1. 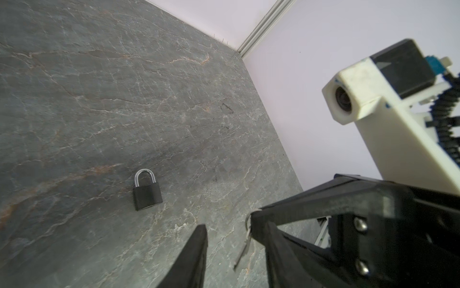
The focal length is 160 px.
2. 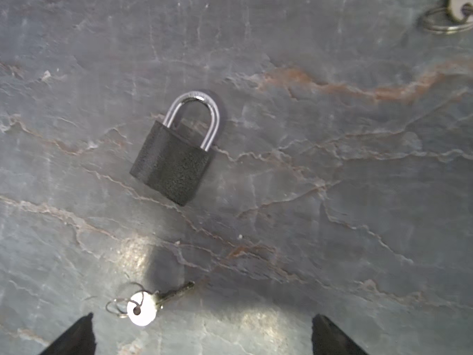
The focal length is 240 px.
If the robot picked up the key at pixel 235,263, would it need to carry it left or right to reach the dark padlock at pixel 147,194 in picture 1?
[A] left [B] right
A
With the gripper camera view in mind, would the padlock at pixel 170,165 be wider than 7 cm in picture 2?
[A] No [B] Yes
A
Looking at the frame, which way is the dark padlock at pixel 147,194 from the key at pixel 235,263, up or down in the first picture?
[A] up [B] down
A
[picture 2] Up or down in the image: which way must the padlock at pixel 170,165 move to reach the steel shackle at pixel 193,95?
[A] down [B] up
B
